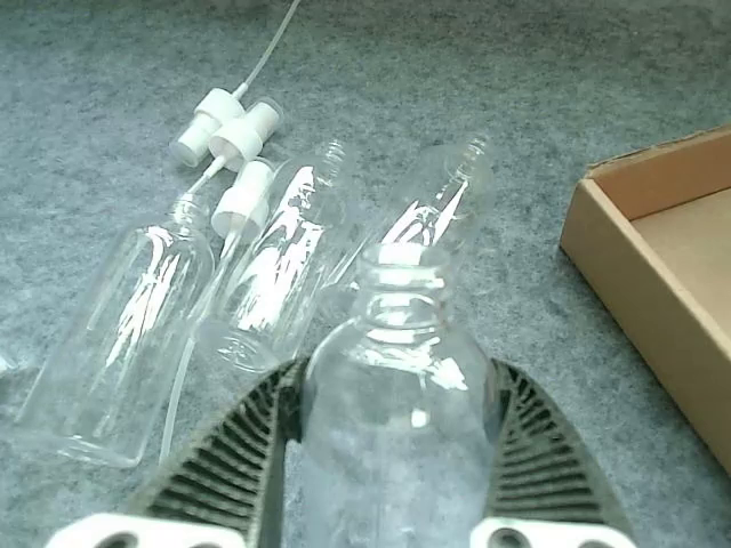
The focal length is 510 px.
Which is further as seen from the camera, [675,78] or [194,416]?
[675,78]

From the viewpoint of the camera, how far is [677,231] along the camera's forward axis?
234 millimetres

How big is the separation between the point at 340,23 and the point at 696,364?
0.966 ft

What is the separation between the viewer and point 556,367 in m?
0.201

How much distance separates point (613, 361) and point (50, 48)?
0.392m

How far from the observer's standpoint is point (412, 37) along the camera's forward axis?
332 mm

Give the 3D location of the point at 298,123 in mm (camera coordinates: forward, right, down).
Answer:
(291, -45, -85)

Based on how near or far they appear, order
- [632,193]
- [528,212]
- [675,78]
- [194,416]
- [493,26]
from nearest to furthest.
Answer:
[194,416] < [632,193] < [528,212] < [675,78] < [493,26]

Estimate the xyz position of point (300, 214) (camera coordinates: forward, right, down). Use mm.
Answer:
(253, -38, -30)

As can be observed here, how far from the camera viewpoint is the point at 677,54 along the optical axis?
30.8cm

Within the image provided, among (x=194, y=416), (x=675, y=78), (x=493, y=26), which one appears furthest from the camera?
(x=493, y=26)

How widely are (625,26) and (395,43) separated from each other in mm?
145

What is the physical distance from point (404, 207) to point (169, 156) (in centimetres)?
13.3

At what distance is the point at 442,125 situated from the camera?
28.4 cm

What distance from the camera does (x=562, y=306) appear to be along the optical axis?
0.216 metres

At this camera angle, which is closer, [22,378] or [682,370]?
[682,370]

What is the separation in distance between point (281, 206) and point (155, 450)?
123mm

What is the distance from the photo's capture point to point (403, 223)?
0.808 feet

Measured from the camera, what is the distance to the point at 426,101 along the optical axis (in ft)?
0.972

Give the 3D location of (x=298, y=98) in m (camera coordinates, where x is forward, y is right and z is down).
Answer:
(0.304, -0.047, -0.103)

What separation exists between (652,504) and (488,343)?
0.077 meters

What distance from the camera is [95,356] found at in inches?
8.43

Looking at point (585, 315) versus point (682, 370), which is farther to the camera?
point (585, 315)
